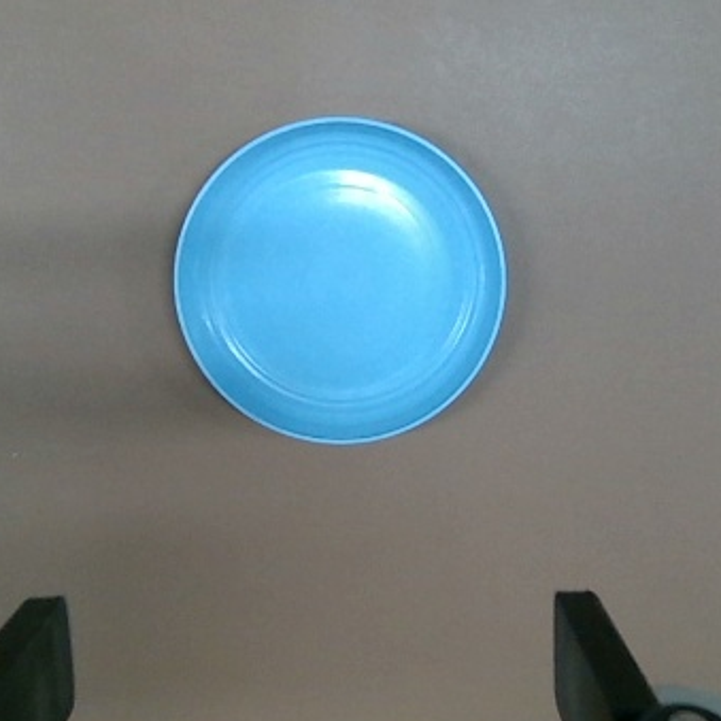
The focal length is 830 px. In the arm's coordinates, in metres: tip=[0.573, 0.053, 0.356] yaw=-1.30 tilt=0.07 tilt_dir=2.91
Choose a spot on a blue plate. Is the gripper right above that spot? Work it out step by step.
Blue plate: at (339, 277)
Spot straight below the gripper: (364, 300)
Error right in the picture: about -0.016 m
Error up in the picture: about 0.015 m
Picture right, in the arm's axes = (cos(yaw), sin(yaw)) = (cos(-1.30), sin(-1.30)) = (0.267, -0.964)
Picture up, in the arm's axes = (-sin(yaw), cos(yaw)) = (0.964, 0.267)
Move = error right * picture right + error up * picture up = -0.016 * (0.267, -0.964) + 0.015 * (0.964, 0.267) = (0.010, 0.019) m
Target = tip + move = (0.573, 0.053) + (0.010, 0.019) = (0.583, 0.072) m
Length of the move = sqrt(0.010^2 + 0.019^2) = 0.021 m
Lined up (within 0.02 m)? 0.021 >= 0.02, so no
